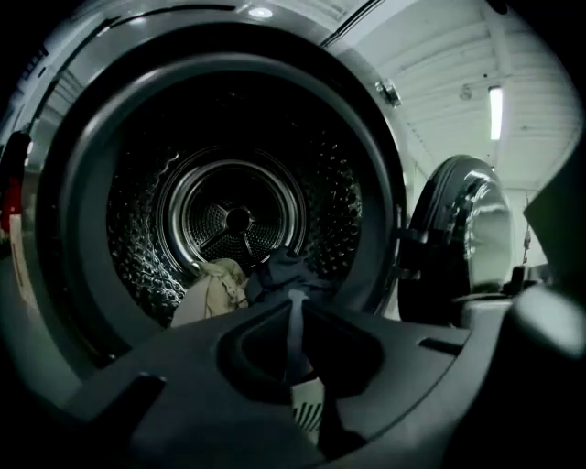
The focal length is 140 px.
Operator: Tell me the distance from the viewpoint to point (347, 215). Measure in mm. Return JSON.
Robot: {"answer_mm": 415}
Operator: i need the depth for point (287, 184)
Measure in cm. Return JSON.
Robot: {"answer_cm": 57.5}
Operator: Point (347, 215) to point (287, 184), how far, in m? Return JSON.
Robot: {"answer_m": 0.298}
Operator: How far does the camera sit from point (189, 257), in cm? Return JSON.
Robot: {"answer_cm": 44.1}
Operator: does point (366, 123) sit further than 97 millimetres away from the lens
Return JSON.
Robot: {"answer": true}
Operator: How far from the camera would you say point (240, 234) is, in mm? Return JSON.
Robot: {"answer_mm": 540}
